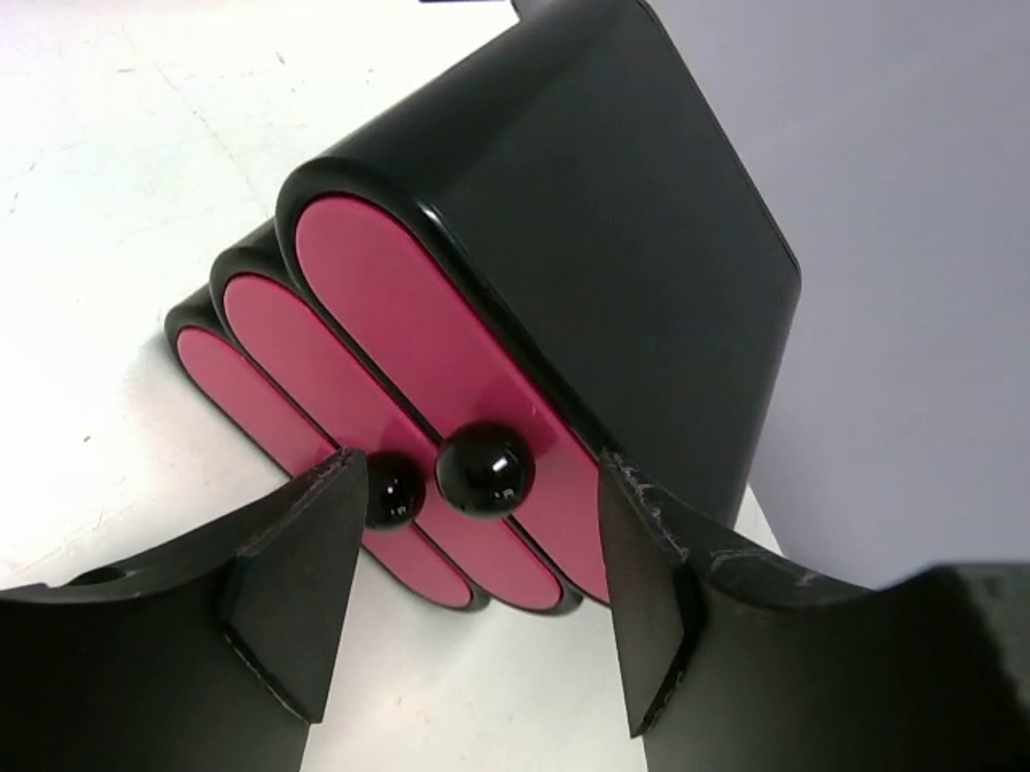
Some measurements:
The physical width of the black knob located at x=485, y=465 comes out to 2.9 cm.
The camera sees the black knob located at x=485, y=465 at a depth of 18.5 cm.
